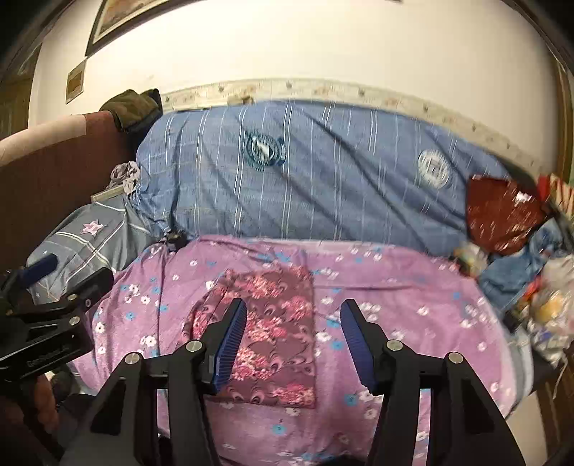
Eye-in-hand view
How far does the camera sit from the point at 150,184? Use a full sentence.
The point at 150,184 lies at roughly 652 millimetres from the camera.
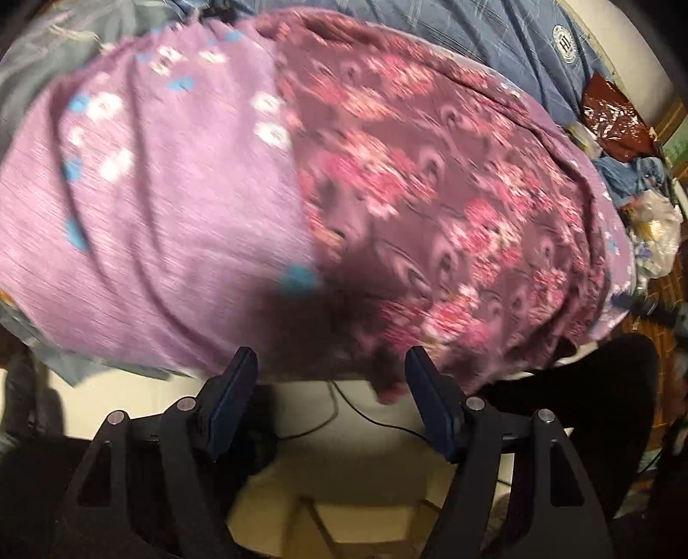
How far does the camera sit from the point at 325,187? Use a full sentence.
The point at 325,187 lies at roughly 145 millimetres from the camera.
